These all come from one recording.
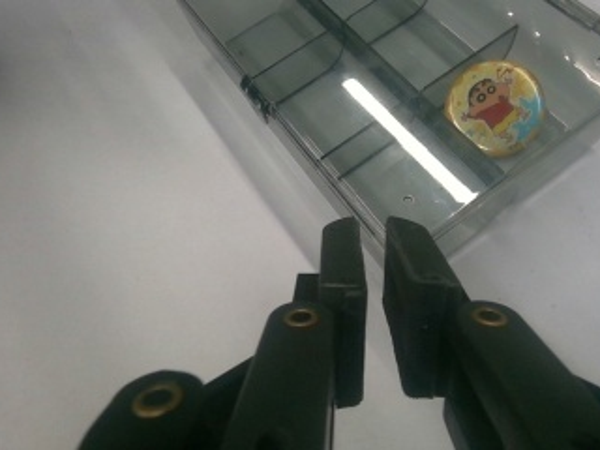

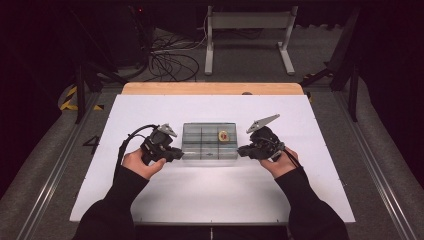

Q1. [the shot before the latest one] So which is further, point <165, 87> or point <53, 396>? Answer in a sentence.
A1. Point <165, 87> is the more distant one.

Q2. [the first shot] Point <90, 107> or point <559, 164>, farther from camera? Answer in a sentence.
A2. My answer is point <90, 107>.

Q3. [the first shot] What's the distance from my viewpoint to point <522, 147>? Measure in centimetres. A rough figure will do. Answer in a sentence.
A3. I'd say 18cm.

